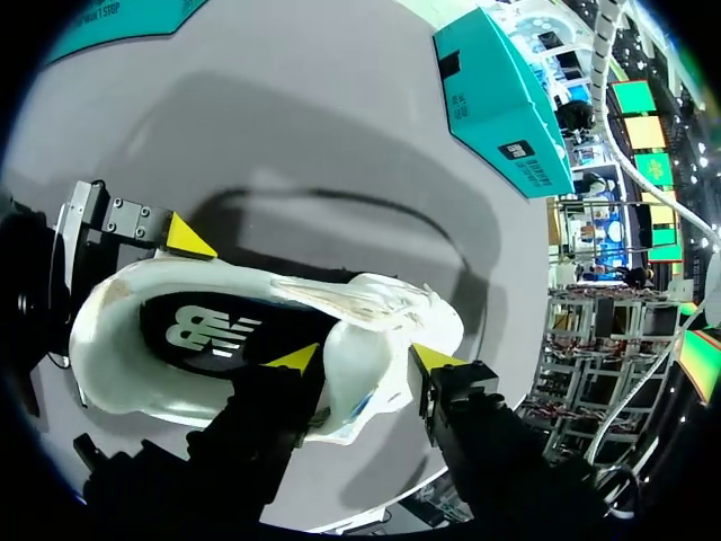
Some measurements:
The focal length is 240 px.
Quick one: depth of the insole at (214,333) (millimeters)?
118 millimeters
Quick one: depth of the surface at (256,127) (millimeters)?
164 millimeters
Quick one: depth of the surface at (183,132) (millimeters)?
128 millimeters
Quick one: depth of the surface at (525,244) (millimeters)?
481 millimeters
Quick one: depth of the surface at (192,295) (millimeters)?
110 millimeters
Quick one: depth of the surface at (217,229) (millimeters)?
152 millimeters
